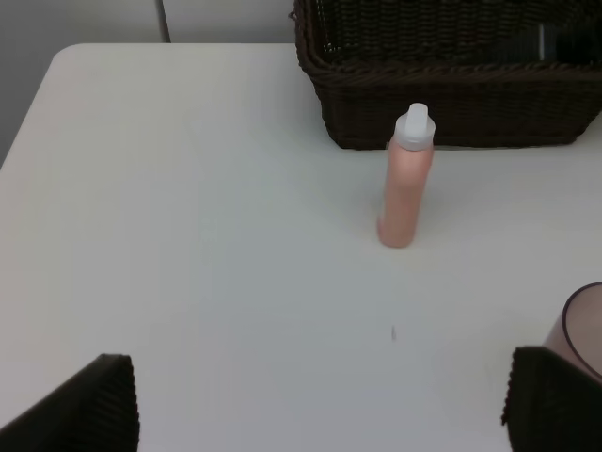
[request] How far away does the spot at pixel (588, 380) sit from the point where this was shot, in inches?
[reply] 4.0 inches.
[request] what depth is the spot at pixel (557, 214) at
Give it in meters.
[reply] 0.490 meters.
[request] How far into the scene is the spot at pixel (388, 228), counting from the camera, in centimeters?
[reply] 45.2 centimeters.
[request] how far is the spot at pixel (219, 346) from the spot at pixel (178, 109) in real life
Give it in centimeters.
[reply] 27.8 centimeters.
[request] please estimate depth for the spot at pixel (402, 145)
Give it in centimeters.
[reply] 39.6 centimeters.
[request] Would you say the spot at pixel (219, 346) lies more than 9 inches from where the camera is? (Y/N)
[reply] Y.
